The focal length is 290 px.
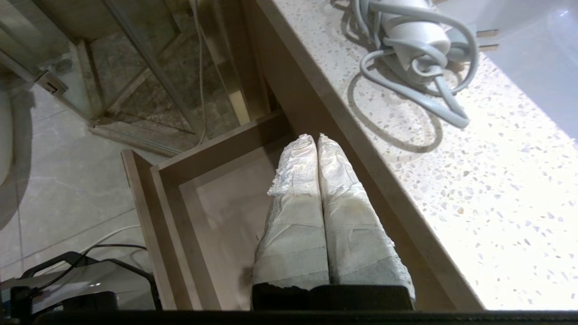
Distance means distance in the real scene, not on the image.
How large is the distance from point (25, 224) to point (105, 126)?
1.557ft

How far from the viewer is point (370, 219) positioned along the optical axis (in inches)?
3.14

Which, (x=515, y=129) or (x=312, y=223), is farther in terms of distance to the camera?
(x=515, y=129)

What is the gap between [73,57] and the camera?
1382 millimetres

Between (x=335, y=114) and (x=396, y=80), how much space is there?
5.8 cm

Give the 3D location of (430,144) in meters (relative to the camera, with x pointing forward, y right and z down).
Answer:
(0.213, 0.103, -0.014)

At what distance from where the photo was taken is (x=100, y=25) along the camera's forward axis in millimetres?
1421

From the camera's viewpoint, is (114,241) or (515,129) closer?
(515,129)

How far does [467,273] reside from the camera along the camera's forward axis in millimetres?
180

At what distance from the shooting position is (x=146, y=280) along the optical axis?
792mm

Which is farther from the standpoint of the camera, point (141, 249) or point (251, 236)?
point (141, 249)

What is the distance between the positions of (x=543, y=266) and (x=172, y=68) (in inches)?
56.74

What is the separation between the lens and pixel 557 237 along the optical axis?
0.596ft

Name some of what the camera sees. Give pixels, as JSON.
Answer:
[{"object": "cord-wound handle", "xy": [418, 38]}]

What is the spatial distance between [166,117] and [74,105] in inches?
14.39

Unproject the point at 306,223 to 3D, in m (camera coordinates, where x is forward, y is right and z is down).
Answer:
(0.078, 0.005, 0.016)

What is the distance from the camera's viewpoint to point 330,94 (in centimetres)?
25.0

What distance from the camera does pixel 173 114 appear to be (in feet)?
4.077
